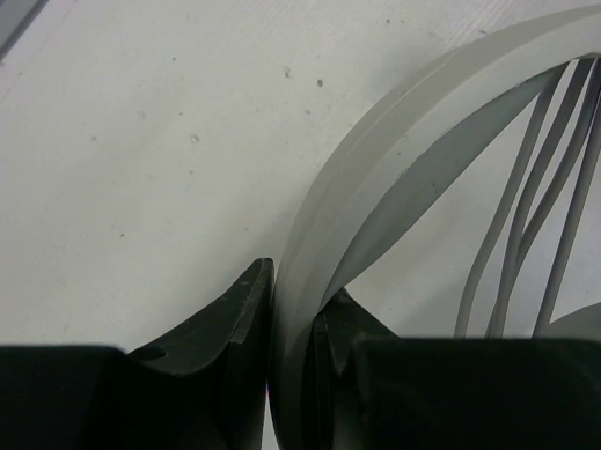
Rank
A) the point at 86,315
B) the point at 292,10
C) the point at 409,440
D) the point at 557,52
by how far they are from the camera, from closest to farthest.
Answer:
1. the point at 409,440
2. the point at 557,52
3. the point at 292,10
4. the point at 86,315

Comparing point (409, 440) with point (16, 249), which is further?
point (16, 249)

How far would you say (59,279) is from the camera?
0.373 metres

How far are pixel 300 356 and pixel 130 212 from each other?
302 millimetres

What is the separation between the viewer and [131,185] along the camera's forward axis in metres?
0.364

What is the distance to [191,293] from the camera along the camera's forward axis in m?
0.368

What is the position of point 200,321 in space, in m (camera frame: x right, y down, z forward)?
(-0.021, 0.020, 0.095)

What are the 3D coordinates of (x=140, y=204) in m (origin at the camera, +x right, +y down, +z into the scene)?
(-0.128, -0.017, 0.364)

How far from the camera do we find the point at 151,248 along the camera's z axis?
367mm

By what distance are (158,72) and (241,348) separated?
324 millimetres

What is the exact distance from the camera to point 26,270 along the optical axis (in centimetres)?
37.3

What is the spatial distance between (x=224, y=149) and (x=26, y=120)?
0.532 ft

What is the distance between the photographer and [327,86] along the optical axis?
350mm

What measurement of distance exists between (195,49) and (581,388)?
369mm

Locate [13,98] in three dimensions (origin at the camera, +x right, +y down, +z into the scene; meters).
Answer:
(-0.230, -0.101, 0.363)

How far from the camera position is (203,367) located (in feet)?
0.199

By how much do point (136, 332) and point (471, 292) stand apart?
273 millimetres

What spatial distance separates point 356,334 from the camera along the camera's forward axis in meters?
0.084

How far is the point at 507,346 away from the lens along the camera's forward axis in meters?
0.034

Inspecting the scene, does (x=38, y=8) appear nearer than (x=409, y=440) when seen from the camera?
No

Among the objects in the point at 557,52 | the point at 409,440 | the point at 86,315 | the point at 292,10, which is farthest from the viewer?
the point at 86,315

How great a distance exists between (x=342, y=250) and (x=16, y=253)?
370mm

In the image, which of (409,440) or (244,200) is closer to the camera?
(409,440)
